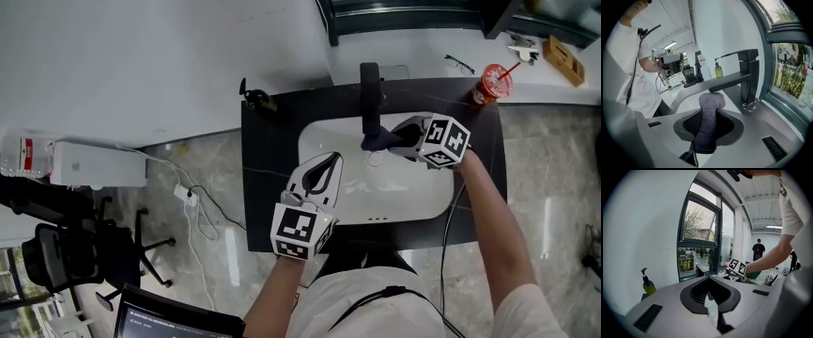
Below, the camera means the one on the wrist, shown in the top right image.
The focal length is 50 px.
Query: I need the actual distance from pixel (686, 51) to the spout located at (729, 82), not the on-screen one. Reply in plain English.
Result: The distance from pixel (686, 51) to the spout located at (729, 82) is 4.3 m.
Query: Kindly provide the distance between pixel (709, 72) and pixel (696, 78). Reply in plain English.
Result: Between pixel (709, 72) and pixel (696, 78), the distance is 0.6 m.
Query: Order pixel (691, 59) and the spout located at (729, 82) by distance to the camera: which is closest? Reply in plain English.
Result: Weighing pixel (691, 59) against the spout located at (729, 82) for camera distance, the nearer is the spout located at (729, 82).
